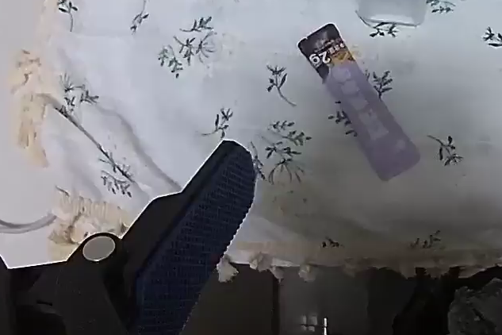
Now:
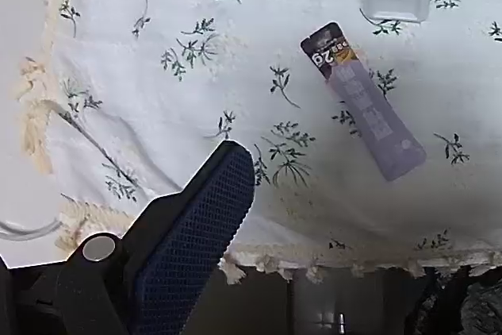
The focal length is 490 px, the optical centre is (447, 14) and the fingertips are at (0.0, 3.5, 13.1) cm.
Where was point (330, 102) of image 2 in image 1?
[326, 102]
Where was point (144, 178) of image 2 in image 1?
[139, 173]
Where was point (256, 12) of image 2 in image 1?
[254, 11]
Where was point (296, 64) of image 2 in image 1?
[294, 64]
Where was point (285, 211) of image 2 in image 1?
[280, 209]
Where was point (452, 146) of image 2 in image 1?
[446, 148]
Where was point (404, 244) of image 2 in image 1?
[397, 244]
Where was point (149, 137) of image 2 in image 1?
[145, 133]
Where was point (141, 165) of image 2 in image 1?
[137, 160]
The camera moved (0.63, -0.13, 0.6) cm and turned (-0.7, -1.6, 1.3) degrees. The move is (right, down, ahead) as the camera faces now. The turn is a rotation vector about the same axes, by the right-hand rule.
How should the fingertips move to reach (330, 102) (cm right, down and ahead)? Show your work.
Same point in image 1: (326, 102)
Lens distortion: small
Without the rotation = (326, 102) rotated by (0.7, 1.6, -1.3) degrees = (343, 98)
Parallax in x = 343 − 330 = 13 px
Pixels from centre = 343 − 447 = -104 px
Depth = (focal length × move right − pixels from centre × move ahead) / parallax = (490 × 0.63 − (-104) × 0.6) / 13 = (308.7 − (-62.4)) / 13 = 371.1 / 13 = 28.5 cm
Right of the camera ≈ -7.1 cm
Down from the camera ≈ 5.3 cm
Offset = (right, down, depth) − fingertips = (-7.1, 5.3, 28.5) − (0.0, 3.5, 13.1) = (-7.1, 1.8, 15.4) cm
Would closing now pinch that exact spot? no
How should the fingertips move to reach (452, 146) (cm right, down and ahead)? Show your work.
Same point in image 1: (446, 148)
Lens distortion: small
Without the rotation = (446, 148) rotated by (0.7, 1.6, -1.3) degrees = (463, 141)
Parallax in x = 463 − 452 = 11 px
Pixels from centre = 463 − 447 = 16 px
Depth = (focal length × move right − pixels from centre × move ahead) / parallax = (490 × 0.63 − 16 × 0.6) / 11 = (308.7 − 9.6) / 11 = 299.1 / 11 = 27.2 cm
Right of the camera ≈ 0.3 cm
Down from the camera ≈ 7.5 cm
Offset = (right, down, depth) − fingertips = (0.3, 7.5, 27.2) − (0.0, 3.5, 13.1) = (0.3, 4.0, 14.1) cm
Would closing now pinch that exact spot? no
